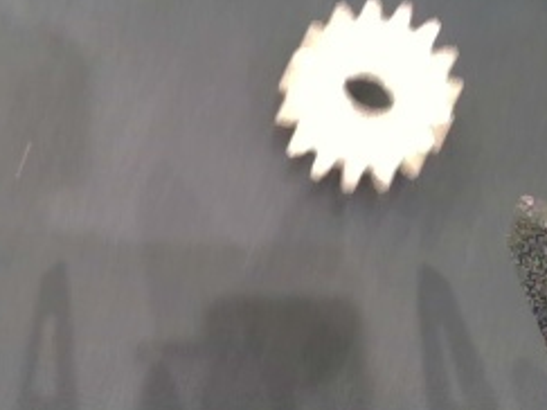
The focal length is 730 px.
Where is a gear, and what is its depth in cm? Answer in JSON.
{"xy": [365, 48], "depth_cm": 17.9}
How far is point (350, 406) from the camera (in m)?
0.19
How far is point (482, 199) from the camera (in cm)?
19.8
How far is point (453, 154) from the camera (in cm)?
20.0
